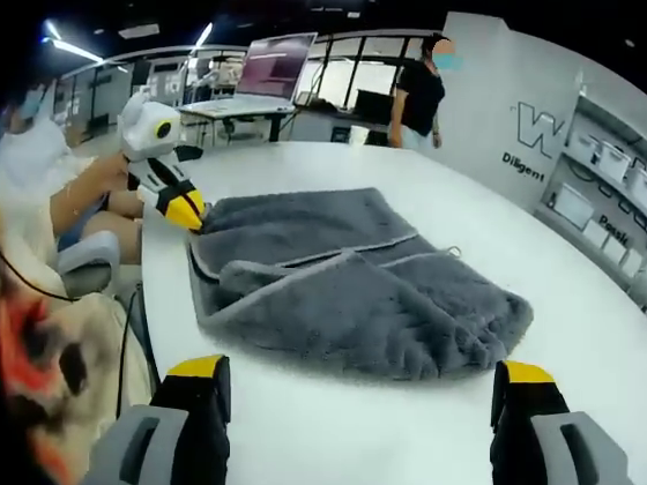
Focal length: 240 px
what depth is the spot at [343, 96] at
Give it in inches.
162.1 in

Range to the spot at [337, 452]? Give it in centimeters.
11.7 cm

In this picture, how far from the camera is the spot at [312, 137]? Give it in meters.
2.292 m

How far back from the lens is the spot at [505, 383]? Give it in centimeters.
6.7 cm

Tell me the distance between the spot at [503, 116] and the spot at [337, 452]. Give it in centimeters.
292.6 cm

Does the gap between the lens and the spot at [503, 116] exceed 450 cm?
no

